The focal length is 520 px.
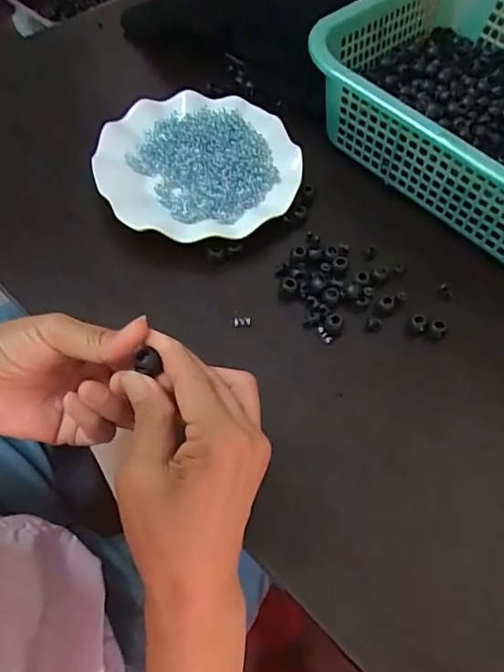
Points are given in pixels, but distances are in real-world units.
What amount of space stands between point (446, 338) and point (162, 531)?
28.7cm

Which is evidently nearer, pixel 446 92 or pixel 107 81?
pixel 446 92

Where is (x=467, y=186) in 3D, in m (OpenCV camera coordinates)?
(0.174, -0.121, 0.424)

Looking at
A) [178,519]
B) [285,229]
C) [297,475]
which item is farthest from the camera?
[285,229]

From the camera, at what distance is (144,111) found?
0.503 meters

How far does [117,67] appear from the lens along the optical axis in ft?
1.977

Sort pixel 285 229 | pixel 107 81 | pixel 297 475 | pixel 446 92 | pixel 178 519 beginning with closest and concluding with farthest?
pixel 178 519, pixel 297 475, pixel 285 229, pixel 446 92, pixel 107 81

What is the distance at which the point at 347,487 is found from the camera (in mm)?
368

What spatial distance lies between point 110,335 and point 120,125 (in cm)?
28.9

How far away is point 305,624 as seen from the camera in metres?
0.332

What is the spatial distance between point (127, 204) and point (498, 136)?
37.3 cm

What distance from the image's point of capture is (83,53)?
60.5 centimetres

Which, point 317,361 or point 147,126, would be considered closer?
point 317,361

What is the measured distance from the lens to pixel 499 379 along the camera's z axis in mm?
422

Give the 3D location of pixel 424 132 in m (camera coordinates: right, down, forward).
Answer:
(0.135, -0.159, 0.410)

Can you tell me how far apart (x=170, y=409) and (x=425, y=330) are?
0.240 m

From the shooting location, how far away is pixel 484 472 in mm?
376

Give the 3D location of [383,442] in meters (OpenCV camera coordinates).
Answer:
(0.097, 0.078, 0.385)

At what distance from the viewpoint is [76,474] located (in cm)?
75.3

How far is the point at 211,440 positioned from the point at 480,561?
0.220 m

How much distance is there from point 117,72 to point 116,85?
0.014 metres

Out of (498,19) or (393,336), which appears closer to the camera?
(393,336)

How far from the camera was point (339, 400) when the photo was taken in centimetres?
39.7
